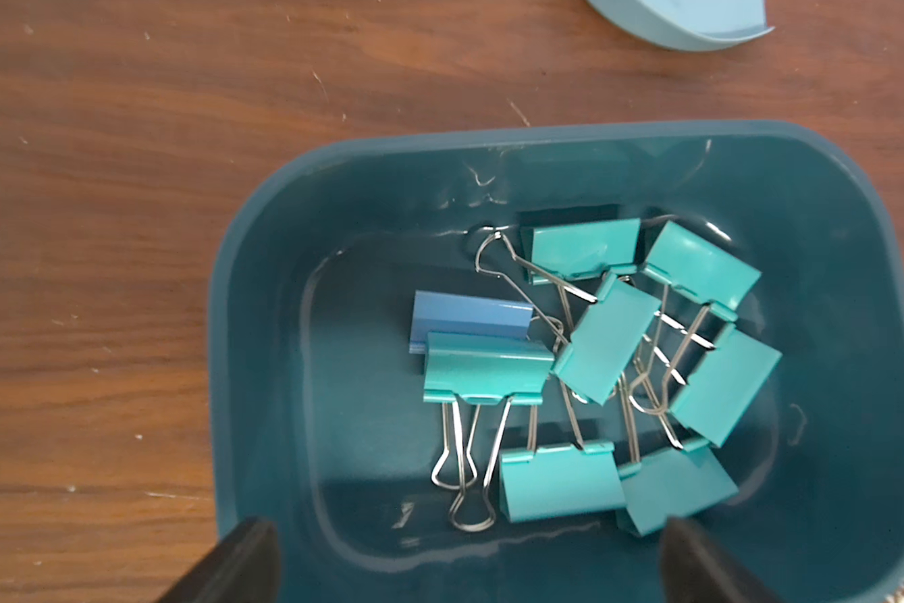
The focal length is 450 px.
(1) Suppose the teal clip at pixel <688, 264> is pushed on its right side, camera view. Does it slide toward the blue clip at pixel <441, 312>?
Solution: Yes
(2) One person says the teal clip at pixel <688, 264> is left of the blue clip at pixel <441, 312> in the camera view; another says right. Which word did the mistaken person use: left or right?
Solution: Left
